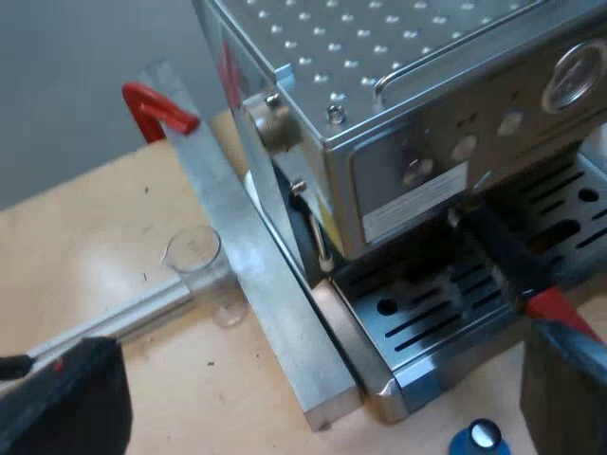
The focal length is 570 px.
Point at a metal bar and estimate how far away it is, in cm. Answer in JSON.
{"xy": [323, 384], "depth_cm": 49.1}
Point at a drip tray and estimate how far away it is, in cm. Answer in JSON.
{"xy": [434, 322], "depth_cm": 50.0}
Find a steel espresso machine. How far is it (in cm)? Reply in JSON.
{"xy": [384, 113], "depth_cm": 27.2}
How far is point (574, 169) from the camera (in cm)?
56.6
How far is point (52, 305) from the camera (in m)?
0.653
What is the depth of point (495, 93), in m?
0.296
